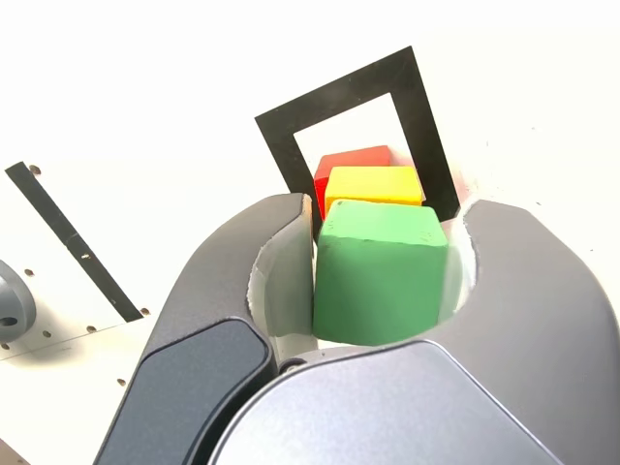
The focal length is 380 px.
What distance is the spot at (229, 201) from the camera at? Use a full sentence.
The depth at the spot at (229, 201) is 10.2 inches.
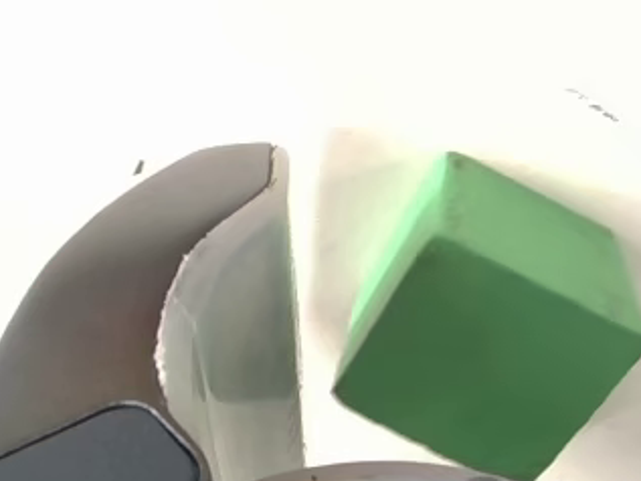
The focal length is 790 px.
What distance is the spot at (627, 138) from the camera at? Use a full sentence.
The depth at the spot at (627, 138) is 6.1 inches.
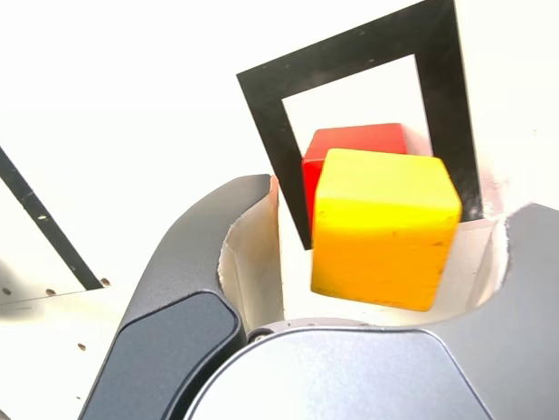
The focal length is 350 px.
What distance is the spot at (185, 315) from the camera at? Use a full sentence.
The depth at the spot at (185, 315) is 2.7 inches.
